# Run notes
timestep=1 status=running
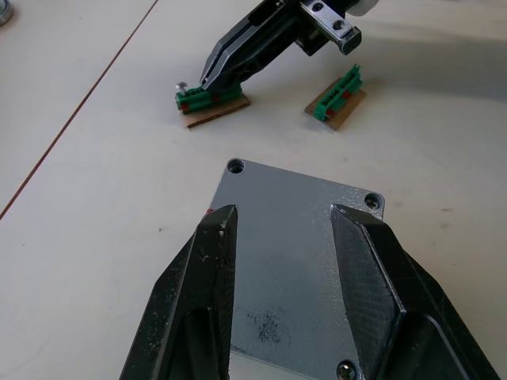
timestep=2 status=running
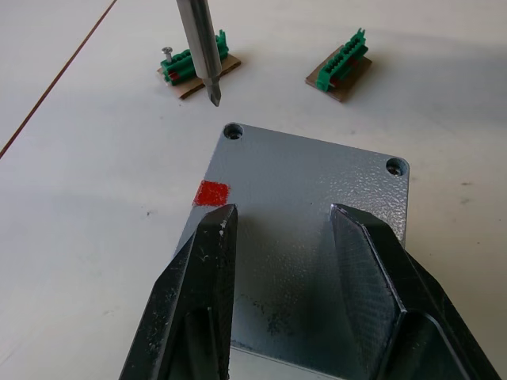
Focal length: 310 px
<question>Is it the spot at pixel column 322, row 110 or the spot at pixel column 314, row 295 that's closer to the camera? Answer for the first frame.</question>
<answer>The spot at pixel column 314, row 295</answer>
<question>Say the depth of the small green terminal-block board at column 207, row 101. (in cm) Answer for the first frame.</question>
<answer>About 22.5 cm</answer>
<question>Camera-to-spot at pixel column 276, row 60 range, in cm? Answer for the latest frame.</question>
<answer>About 21.6 cm</answer>
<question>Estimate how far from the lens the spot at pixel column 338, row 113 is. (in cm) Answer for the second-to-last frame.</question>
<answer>About 22.4 cm</answer>
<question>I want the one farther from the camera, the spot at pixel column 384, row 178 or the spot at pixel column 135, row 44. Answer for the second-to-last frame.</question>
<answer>The spot at pixel column 135, row 44</answer>
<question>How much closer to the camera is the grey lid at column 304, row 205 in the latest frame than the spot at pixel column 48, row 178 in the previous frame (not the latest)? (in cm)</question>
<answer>9.9 cm</answer>
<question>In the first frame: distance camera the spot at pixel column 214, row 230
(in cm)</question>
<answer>About 7.7 cm</answer>
